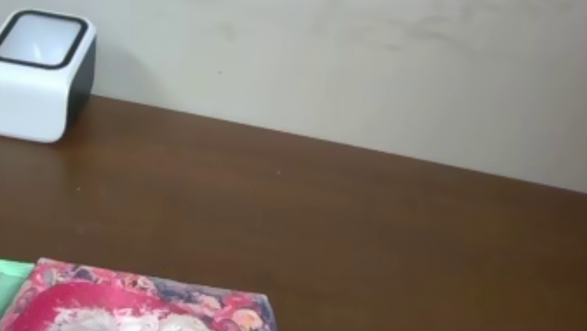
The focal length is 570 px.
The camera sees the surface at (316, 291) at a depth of 396 millimetres.
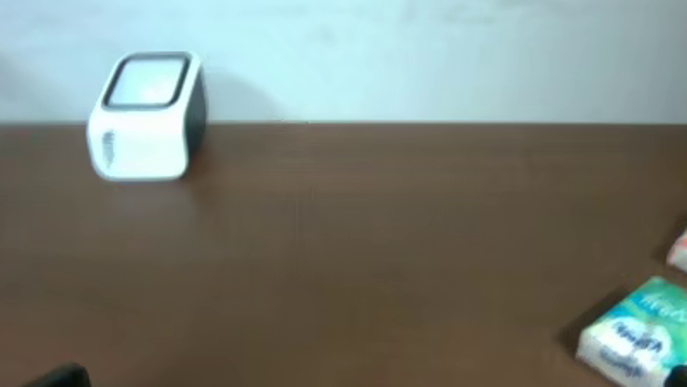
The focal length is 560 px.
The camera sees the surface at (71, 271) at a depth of 422 millimetres.
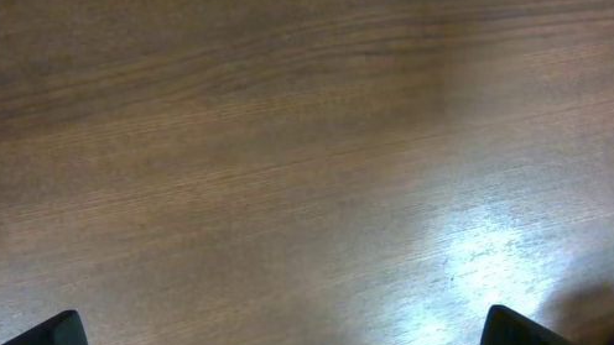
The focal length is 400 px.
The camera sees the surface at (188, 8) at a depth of 286 millimetres.
